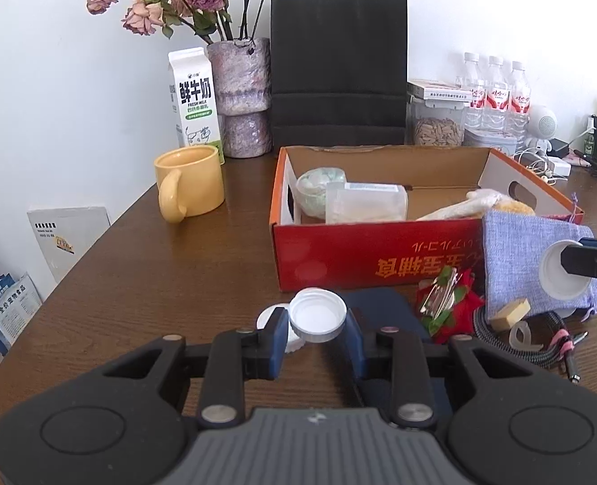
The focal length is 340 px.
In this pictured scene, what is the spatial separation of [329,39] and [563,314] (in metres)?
0.563

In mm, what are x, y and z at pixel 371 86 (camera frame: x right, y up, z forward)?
(131, 289, 560)

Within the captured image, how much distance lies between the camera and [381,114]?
1.919ft

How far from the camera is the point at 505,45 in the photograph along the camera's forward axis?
0.555 m

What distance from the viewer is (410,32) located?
0.581m

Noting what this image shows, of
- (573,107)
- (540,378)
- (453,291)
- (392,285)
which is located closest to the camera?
(540,378)

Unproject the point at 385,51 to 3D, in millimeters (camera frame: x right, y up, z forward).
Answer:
(155, 347, 521)

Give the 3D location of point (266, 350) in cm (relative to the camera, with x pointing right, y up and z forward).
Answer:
(-1.0, -3.4, 10.1)

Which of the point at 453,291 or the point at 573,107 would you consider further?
the point at 573,107

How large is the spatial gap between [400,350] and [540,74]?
33.41 inches

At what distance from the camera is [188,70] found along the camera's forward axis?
52.1cm

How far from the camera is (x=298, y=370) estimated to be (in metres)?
0.234

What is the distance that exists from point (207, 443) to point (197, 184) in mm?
416

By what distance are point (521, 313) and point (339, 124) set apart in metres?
0.491

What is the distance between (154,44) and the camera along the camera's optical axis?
0.642 m

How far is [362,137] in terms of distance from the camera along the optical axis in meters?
0.611

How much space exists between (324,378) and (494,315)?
0.145 meters

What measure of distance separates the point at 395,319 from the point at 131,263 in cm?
30.2

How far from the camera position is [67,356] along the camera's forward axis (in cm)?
24.0

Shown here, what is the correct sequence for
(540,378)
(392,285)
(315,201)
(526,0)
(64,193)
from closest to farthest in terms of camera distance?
1. (540,378)
2. (392,285)
3. (315,201)
4. (526,0)
5. (64,193)

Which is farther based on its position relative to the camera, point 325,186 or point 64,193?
point 64,193

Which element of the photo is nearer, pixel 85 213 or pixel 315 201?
pixel 315 201

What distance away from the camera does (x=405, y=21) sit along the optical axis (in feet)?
1.577
